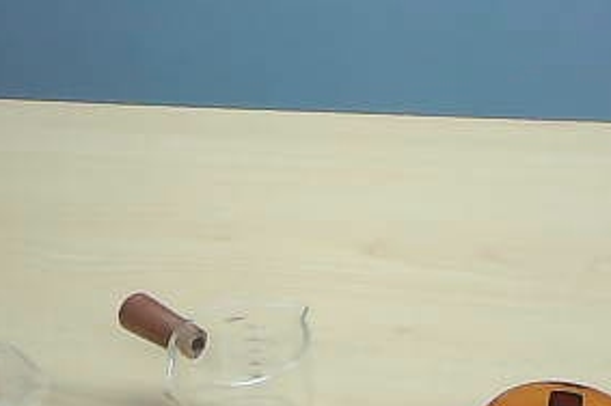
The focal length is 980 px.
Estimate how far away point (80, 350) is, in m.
0.504
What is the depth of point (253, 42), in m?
0.918
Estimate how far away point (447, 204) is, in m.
0.623
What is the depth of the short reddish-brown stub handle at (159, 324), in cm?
47.5
